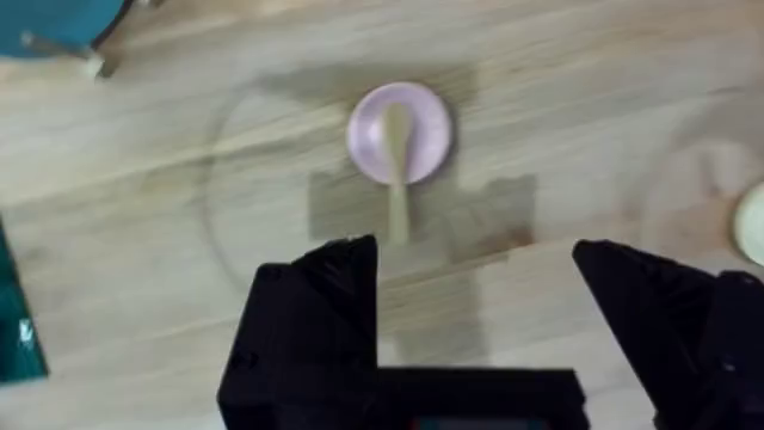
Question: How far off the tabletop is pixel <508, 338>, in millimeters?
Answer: about 0mm

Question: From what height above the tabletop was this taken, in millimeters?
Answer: about 360mm

